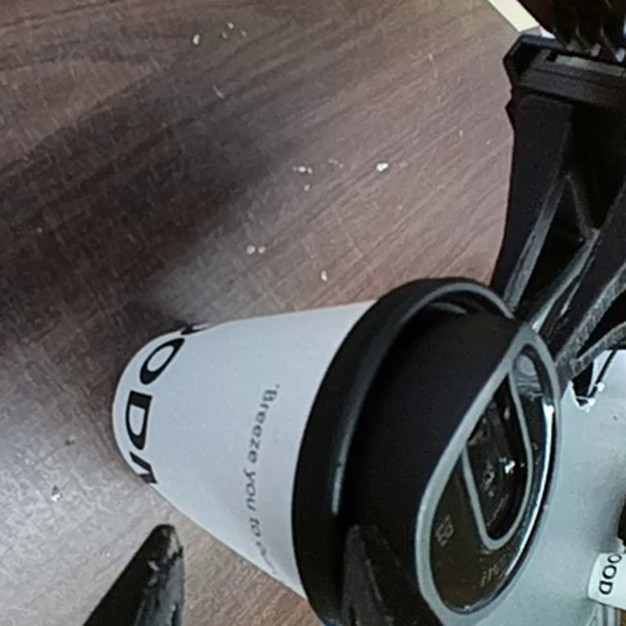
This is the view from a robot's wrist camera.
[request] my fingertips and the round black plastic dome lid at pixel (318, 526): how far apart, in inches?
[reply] 0.5 inches
